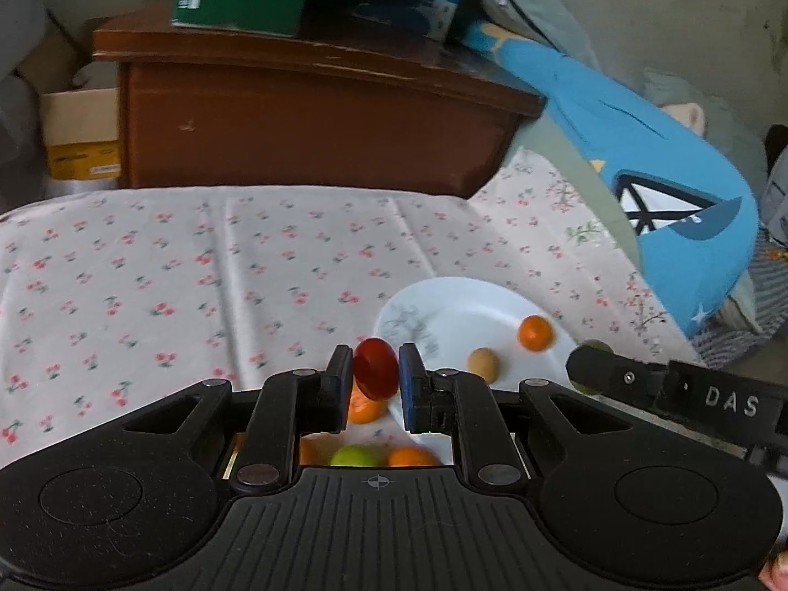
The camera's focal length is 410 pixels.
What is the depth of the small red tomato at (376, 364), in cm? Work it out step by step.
Real size ~ 2.4 cm
Endpoints: (376, 338), (376, 400)
Size in the image = 400 - 338 = 62 px
Depth = focal length * real size / size in the image = 410 * 2.4 / 62 = 15.9 cm
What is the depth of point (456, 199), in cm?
51.6
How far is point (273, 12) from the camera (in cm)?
30.4
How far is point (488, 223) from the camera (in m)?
0.512
